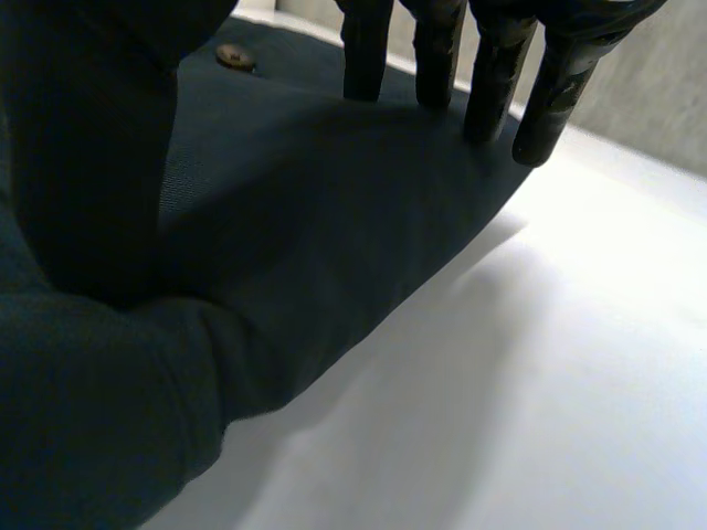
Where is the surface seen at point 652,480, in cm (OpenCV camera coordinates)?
(15.9, 11.6, 22.7)

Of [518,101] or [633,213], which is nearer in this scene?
[633,213]

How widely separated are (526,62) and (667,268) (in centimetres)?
33.5

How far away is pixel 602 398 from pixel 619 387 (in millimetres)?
16

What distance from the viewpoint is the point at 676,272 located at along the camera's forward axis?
13.39 inches

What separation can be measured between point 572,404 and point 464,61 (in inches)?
19.99

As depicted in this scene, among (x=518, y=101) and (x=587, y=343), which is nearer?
(x=587, y=343)

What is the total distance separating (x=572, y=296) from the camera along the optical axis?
311mm

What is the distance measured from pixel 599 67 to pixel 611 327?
1.167 feet

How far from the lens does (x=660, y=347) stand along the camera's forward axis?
288 mm

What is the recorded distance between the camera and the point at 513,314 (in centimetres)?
29.2

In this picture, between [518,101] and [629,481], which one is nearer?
[629,481]

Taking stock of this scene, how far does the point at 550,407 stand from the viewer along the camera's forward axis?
0.251m

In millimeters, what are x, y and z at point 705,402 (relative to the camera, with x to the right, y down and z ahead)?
(218, 86, 264)

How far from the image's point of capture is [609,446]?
0.239 metres

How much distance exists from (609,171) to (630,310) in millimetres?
198

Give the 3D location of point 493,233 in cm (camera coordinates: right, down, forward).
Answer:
(11.4, -2.2, 34.7)

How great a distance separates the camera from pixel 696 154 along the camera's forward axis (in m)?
0.462

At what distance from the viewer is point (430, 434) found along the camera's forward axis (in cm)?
22.4

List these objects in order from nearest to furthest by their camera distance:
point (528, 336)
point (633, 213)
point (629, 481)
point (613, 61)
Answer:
point (629, 481), point (528, 336), point (633, 213), point (613, 61)

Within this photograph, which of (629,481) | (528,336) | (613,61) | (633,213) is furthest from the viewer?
(613,61)

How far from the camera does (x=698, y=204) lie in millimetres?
416

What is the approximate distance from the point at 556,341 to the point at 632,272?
4.28 inches
